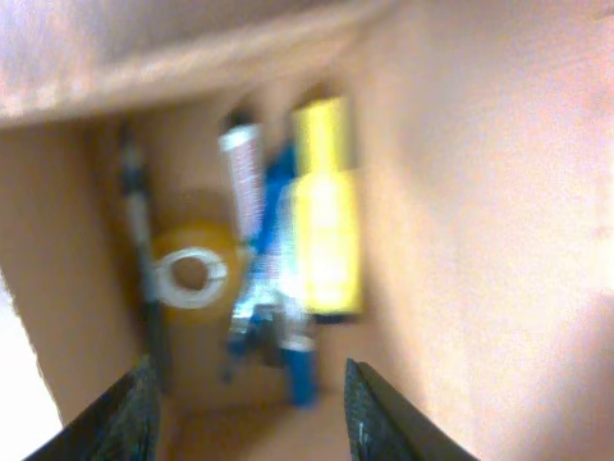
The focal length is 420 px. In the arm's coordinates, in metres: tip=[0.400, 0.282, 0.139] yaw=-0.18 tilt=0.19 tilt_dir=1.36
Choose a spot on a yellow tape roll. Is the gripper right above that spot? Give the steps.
Yellow tape roll: at (202, 242)
Going straight down, the gripper lands at: (254, 236)
Error right in the image ≈ -0.028 m
Error up in the image ≈ -0.003 m
Image right, in the arm's axes = (cos(yaw), sin(yaw)) = (cos(-0.18), sin(-0.18)) = (0.984, -0.179)
Image up, in the arm's axes = (-sin(yaw), cos(yaw)) = (0.179, 0.984)
Move = error right × image right + error up × image up = -0.028 × (0.984, -0.179) + (-0.003) × (0.179, 0.984) = (-0.028, 0.002) m
New position = tip + move = (0.400, 0.282) + (-0.028, 0.002) = (0.372, 0.284) m
Distance to move = √((-0.028)² + 0.002²) = 0.028 m
Lined up (within 0.02 m)? 0.028 ≥ 0.02, so no
